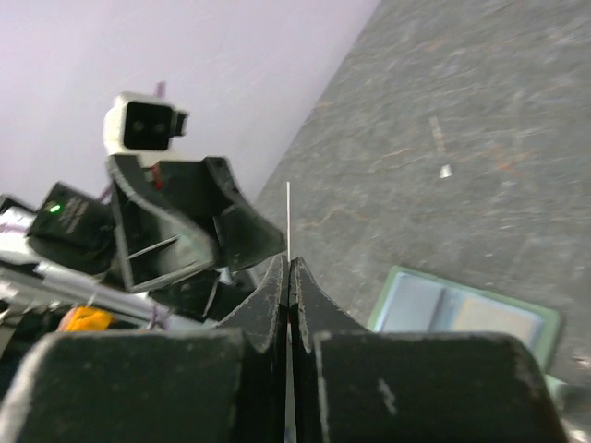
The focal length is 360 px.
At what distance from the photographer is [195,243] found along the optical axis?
212mm

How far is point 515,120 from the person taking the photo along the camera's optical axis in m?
0.344

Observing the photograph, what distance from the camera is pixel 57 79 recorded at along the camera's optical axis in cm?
63.9

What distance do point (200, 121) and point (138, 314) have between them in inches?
17.47

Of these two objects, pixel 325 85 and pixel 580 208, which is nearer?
pixel 580 208

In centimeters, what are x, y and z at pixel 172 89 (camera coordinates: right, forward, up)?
(-23.9, 70.7, 26.1)

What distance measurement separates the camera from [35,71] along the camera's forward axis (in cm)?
62.5

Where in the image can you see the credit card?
[288,221]

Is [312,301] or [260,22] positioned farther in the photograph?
[260,22]

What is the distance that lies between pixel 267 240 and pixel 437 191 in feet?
0.724

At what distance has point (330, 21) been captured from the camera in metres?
0.754

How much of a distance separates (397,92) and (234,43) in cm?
36.8

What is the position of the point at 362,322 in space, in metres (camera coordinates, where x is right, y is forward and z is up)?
(0.073, 0.387, -0.107)

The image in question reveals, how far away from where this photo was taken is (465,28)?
1.517 ft

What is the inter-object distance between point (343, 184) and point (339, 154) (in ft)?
0.222

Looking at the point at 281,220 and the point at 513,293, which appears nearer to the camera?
the point at 513,293

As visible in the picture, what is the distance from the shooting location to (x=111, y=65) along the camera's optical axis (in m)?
0.658

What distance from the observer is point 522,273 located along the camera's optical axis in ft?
0.916
